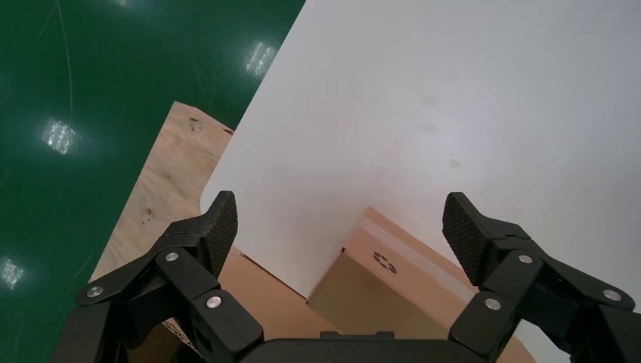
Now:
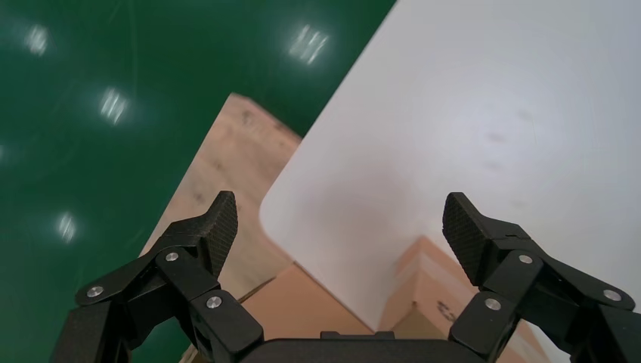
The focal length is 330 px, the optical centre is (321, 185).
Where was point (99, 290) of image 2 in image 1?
on the gripper
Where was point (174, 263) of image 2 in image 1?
on the gripper
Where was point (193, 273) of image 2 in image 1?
on the gripper
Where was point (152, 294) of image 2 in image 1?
on the gripper
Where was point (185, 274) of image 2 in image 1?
on the gripper
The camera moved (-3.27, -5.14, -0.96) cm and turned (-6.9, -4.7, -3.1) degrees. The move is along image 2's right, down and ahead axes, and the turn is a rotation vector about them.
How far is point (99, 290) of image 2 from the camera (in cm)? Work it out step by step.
In image 1: it moves with the camera, so can't triangulate
Depth ≈ 9.3 cm
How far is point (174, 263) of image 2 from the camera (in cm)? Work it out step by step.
In image 1: it moves with the camera, so can't triangulate
Depth ≈ 10.3 cm
